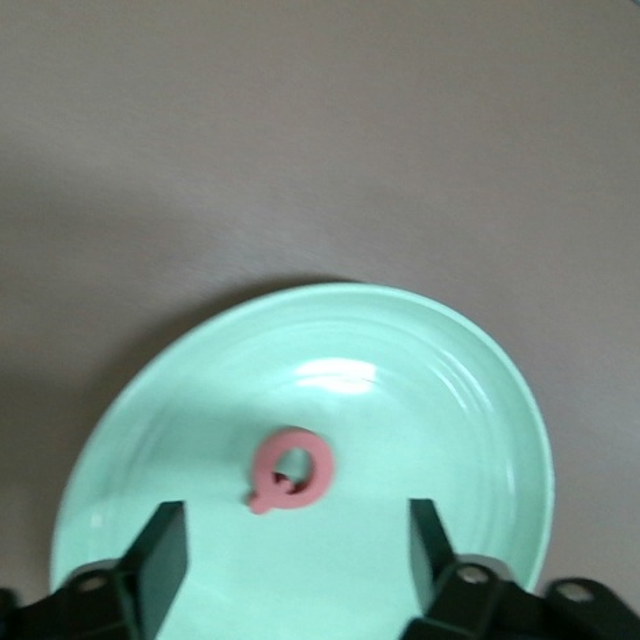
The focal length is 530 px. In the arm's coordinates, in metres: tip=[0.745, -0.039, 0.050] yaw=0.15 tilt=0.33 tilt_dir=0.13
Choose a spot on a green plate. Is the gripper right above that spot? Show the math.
Green plate: at (424, 411)
Going straight down, the gripper lands at: (268, 473)
Error right in the picture ≈ 0.068 m
Error up in the picture ≈ 0.016 m
Picture right, in the arm's axes = (cos(yaw), sin(yaw)) = (cos(0.15), sin(0.15)) = (0.989, 0.149)
Picture up, in the arm's axes = (-sin(yaw), cos(yaw)) = (-0.149, 0.989)
Move = error right · picture right + error up · picture up = 0.068 · (0.989, 0.149) + 0.016 · (-0.149, 0.989) = (0.065, 0.026) m
New position = tip + move = (0.745, -0.039) + (0.065, 0.026) = (0.810, -0.013) m
Distance to move = √(0.065² + 0.026²) = 0.070 m
Lined up (within 0.02 m)? 0.070 ≥ 0.02, so no
